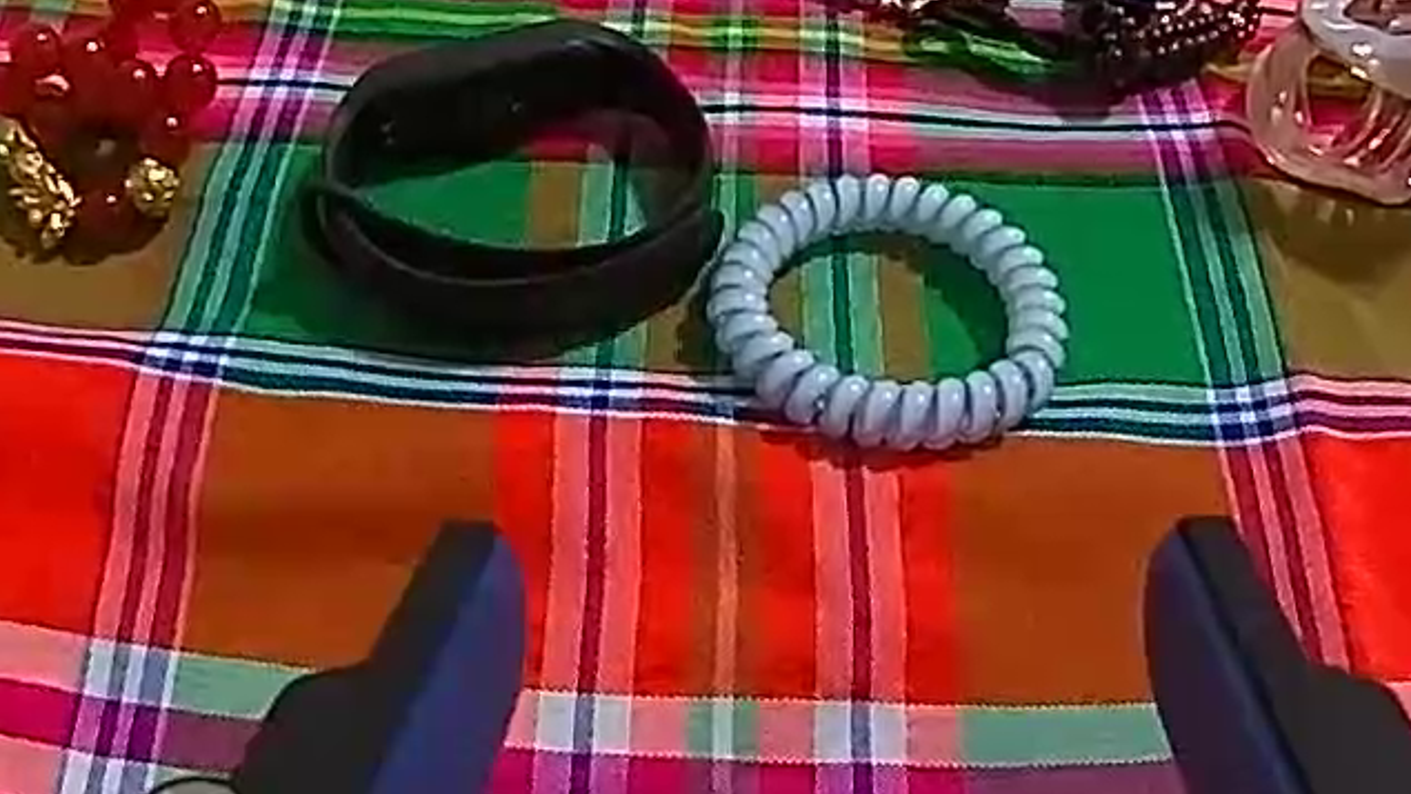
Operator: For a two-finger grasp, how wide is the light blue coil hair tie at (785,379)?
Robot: 5.5cm.
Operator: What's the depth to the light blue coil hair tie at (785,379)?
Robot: 19.6cm.
